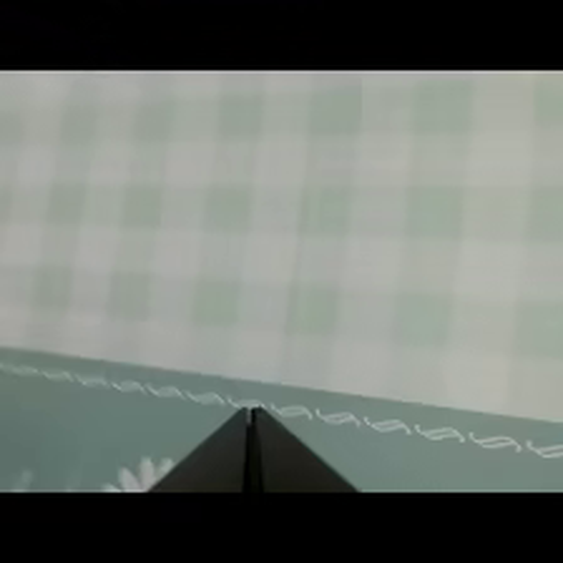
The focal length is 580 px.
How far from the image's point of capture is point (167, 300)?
488mm

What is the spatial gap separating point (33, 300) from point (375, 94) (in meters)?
0.347

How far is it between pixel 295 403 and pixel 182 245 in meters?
0.163

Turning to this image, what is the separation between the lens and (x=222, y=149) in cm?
48.1

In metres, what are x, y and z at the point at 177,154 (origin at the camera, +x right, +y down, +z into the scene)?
(-0.058, -0.136, 0.496)

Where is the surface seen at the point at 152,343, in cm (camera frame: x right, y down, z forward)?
(-7.9, 2.6, 49.3)

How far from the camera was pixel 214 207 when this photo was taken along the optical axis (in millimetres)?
480

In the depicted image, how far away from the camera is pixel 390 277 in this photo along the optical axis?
16.54 inches

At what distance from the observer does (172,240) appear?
49.2 centimetres

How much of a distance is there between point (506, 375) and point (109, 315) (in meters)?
0.322

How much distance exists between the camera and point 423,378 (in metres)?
0.406

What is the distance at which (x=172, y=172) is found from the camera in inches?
19.54

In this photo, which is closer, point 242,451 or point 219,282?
point 242,451

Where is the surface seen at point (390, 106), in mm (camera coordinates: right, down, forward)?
(110, -154, 432)

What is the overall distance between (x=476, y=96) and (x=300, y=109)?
13.0 centimetres

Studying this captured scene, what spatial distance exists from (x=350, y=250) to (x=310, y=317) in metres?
0.059

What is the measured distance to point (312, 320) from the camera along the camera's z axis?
0.438 metres

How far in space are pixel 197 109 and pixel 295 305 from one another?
19.2 cm

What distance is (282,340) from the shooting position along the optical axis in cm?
44.7

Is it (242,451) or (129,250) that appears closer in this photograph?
(242,451)

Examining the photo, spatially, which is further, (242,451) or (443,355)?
(443,355)
